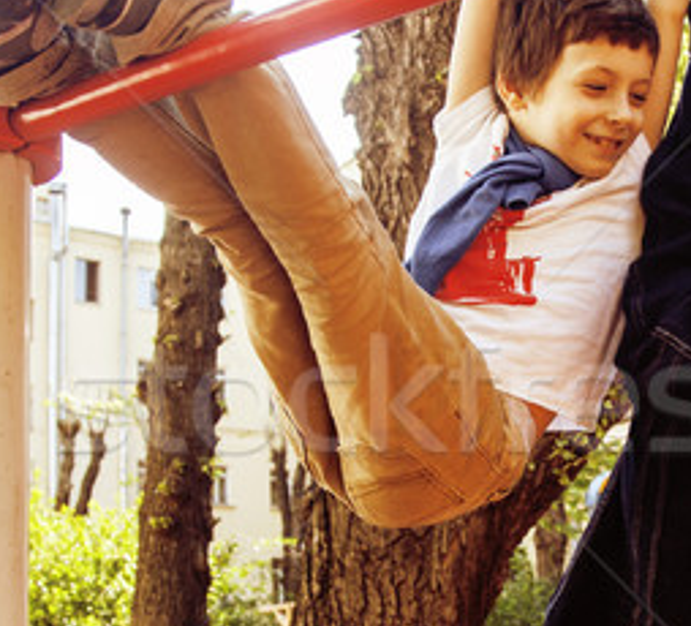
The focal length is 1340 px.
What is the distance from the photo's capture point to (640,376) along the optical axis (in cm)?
166

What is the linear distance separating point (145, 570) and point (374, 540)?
361 centimetres

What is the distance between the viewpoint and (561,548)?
19.0 m

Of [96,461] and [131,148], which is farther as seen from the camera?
[96,461]

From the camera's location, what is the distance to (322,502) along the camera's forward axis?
507 cm

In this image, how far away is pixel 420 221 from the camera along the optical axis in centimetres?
219

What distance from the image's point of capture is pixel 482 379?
72.0 inches

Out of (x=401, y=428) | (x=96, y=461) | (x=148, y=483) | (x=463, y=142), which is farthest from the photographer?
(x=96, y=461)

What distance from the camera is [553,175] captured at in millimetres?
2038

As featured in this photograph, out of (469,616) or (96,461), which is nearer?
(469,616)

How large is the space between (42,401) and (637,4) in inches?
1116

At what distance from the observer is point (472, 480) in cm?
189

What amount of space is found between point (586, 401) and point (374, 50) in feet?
11.5

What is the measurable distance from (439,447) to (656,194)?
45cm

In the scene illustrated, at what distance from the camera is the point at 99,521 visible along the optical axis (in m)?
11.9

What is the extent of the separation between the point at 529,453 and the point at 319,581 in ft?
10.5

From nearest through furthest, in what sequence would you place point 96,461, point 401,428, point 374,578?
point 401,428 → point 374,578 → point 96,461

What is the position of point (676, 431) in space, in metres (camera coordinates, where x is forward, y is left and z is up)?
(1.56, -0.39, -0.14)

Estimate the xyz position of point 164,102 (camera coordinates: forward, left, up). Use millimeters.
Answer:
(1610, 212, 247)

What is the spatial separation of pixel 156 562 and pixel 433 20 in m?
4.25

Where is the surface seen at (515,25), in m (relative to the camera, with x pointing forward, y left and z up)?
(2.18, -0.28, 0.46)

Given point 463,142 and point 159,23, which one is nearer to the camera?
point 159,23

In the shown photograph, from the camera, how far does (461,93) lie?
7.46ft
